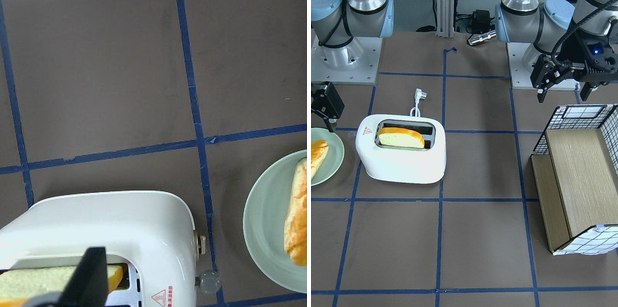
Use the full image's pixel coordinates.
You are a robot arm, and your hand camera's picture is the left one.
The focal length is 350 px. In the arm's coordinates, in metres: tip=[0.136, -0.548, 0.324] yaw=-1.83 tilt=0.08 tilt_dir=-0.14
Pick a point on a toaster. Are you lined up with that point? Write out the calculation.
Toaster: at (92, 227)
Spot straight below the gripper: (197, 163)
Offset right in the picture ≈ -0.109 m
Offset up in the picture ≈ -0.045 m
Picture right, in the arm's axes = (cos(yaw), sin(yaw)) = (cos(-1.83), sin(-1.83)) = (-0.256, -0.967)
Picture up, in the arm's axes = (-sin(yaw), cos(yaw)) = (0.967, -0.256)
Move = offset right × picture right + offset up × picture up = -0.109 × (-0.256, -0.967) + (-0.045) × (0.967, -0.256) = (-0.016, 0.117) m
Target = tip + move = (0.136, -0.548) + (-0.016, 0.117) = (0.120, -0.431) m
Distance to move = √((-0.016)² + 0.117²) = 0.118 m
Lined up (within 0.02 m)? 0.118 ≥ 0.02, so no
